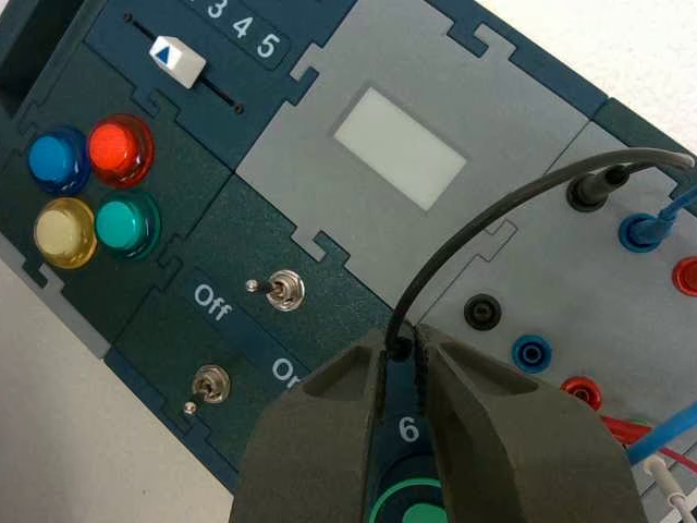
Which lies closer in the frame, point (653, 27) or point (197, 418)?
point (653, 27)

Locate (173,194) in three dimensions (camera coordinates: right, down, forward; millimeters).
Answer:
(-76, -29, 206)

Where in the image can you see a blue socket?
(532,353)

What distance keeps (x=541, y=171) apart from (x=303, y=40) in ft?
0.353

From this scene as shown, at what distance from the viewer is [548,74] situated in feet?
0.537

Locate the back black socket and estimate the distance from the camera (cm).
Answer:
[591,193], 15.1 cm

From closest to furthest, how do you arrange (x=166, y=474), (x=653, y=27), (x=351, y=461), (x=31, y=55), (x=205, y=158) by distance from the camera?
(x=351, y=461) < (x=653, y=27) < (x=205, y=158) < (x=31, y=55) < (x=166, y=474)

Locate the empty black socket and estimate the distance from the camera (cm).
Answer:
(482, 311), 17.0 cm

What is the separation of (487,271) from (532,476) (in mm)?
109

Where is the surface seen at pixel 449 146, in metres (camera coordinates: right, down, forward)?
(0.038, -0.044, 0.174)

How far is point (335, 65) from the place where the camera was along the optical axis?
0.185 metres

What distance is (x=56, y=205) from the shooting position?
218mm

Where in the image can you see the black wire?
(502, 209)

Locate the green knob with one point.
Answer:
[414, 513]

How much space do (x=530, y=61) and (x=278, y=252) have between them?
12.1 centimetres

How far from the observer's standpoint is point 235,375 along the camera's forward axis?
20.0 centimetres

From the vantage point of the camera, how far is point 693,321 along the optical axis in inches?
6.01

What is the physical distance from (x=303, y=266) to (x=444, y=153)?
72 mm

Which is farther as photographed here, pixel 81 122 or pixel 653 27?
pixel 81 122

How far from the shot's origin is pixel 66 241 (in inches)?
8.40

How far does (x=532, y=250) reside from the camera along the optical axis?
0.166 m

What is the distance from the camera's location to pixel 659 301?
155 millimetres
